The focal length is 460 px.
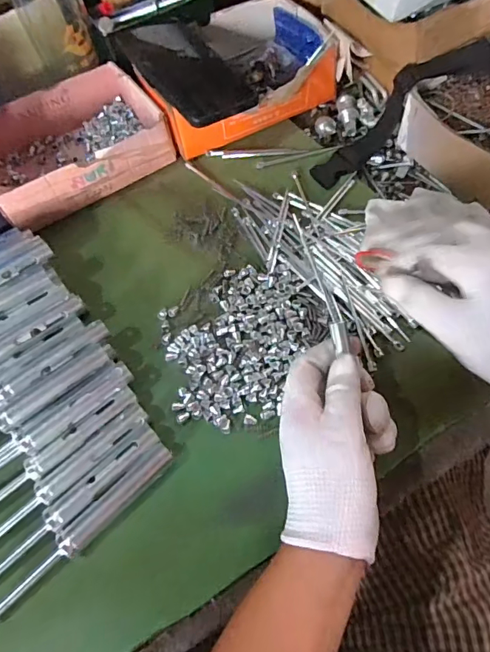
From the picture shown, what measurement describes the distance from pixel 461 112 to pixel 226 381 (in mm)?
315

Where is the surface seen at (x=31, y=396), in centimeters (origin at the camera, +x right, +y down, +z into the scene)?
(-15.8, 5.1, 35.1)

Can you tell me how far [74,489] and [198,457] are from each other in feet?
0.282

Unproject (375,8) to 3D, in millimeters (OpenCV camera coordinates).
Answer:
(117, -285, 389)

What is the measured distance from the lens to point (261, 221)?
1.414 feet

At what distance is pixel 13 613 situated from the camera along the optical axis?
0.307 m

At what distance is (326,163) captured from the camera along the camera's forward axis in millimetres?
443

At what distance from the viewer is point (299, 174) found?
448 mm

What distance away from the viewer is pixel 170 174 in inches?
18.48

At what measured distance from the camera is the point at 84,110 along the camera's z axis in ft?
1.676

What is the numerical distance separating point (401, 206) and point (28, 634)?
423mm

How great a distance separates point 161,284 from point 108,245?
7.3 centimetres

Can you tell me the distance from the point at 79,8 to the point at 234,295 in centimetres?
34.4

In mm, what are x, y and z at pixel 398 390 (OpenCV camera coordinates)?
(117, 48, 346)

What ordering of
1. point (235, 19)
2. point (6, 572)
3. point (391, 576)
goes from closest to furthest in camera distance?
point (6, 572) → point (391, 576) → point (235, 19)

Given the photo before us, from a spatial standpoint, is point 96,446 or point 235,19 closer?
point 96,446

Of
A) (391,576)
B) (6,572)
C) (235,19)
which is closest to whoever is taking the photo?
(6,572)

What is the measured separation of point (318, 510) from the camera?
0.258 meters

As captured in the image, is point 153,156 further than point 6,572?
Yes

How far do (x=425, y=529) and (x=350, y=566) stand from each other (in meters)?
0.179

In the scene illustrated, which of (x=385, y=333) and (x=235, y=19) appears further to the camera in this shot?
(x=235, y=19)

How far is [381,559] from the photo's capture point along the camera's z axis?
0.408m

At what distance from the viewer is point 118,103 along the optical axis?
20.29 inches
